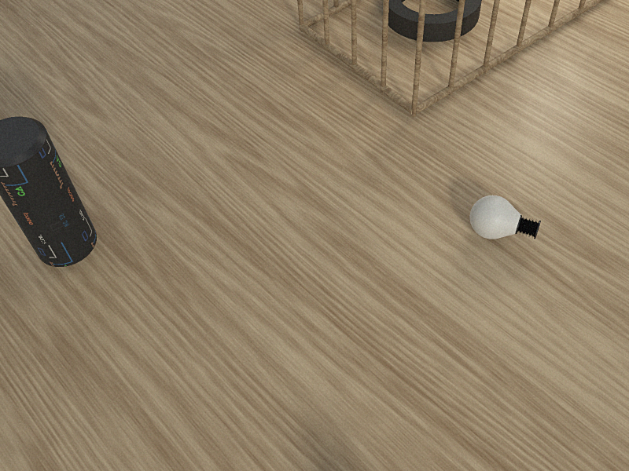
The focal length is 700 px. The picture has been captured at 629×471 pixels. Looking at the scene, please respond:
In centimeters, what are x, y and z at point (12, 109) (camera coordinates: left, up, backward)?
(31.9, 13.4, -74.0)

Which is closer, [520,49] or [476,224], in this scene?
[476,224]

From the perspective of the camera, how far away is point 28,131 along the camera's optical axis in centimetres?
52.1

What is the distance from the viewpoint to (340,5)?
2.652 ft

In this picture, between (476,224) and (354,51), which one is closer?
(476,224)

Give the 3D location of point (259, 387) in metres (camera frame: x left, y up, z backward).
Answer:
(0.041, -0.115, -0.530)

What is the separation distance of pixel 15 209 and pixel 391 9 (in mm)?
454

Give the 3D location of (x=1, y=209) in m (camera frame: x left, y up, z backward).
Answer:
(0.293, 0.025, -0.655)

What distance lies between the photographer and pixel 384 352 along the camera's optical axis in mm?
543

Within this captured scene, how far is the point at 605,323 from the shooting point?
548 mm

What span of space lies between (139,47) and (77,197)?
0.922ft

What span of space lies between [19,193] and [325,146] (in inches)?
11.26

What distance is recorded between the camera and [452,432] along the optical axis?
1.645 feet

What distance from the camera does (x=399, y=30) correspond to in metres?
0.78

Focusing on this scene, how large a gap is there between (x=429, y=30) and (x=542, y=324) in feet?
1.20

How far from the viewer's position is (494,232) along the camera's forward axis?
582 millimetres

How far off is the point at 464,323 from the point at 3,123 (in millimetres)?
387

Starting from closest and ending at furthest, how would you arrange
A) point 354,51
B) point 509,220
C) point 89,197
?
point 509,220 → point 89,197 → point 354,51

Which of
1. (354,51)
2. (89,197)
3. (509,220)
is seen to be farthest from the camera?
(354,51)

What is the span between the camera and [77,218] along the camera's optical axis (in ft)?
1.91

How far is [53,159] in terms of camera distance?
20.97 inches

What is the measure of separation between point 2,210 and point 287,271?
0.28m
